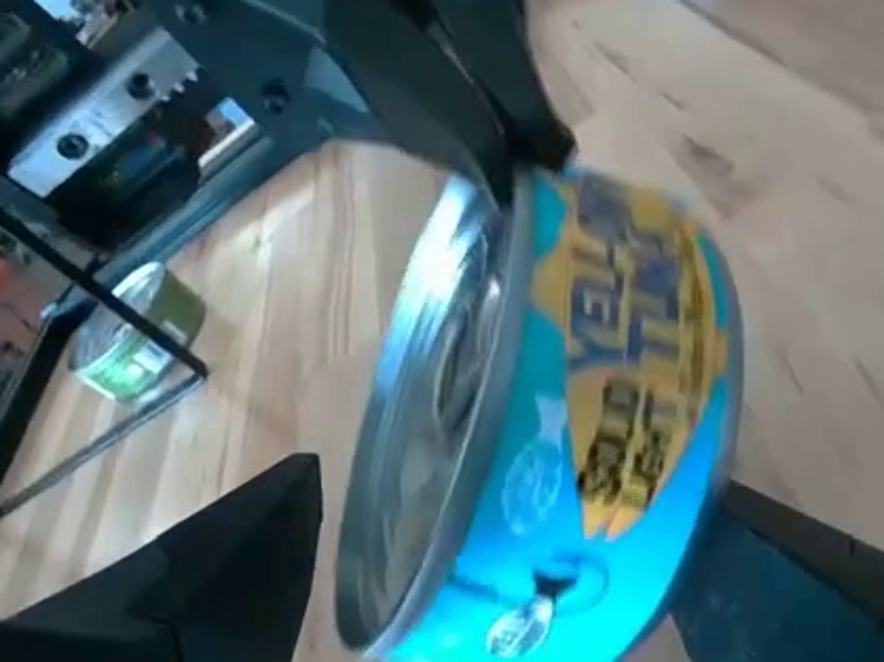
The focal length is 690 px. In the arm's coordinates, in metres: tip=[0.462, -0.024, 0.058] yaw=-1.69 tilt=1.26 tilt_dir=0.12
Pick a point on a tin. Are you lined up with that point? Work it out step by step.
Tin: at (550, 426)
Where the gripper would land, going straight down: (664, 648)
Gap right in the image: about 0.021 m (measured in the arm's xy plane; from this camera angle, the point appears left of the landing spot)
Gap up in the image: about -0.014 m (measured in the arm's xy plane; from this camera angle, the point appears above the landing spot)
Image right, in the arm's axes = (cos(yaw), sin(yaw)) = (cos(-1.69), sin(-1.69)) = (-0.119, -0.993)
Image up, in the arm's axes = (-sin(yaw), cos(yaw)) = (0.993, -0.119)
Move = gap right * image right + gap up * image up = 0.021 * (-0.119, -0.993) + (-0.014) * (0.993, -0.119) = (-0.016, -0.019) m
Goal = tip + move = (0.462, -0.024) + (-0.016, -0.019) = (0.446, -0.043) m
Length of the move = sqrt((-0.016)^2 + (-0.019)^2) = 0.025 m
Lined up (within 0.02 m)? 0.025 >= 0.02, so no
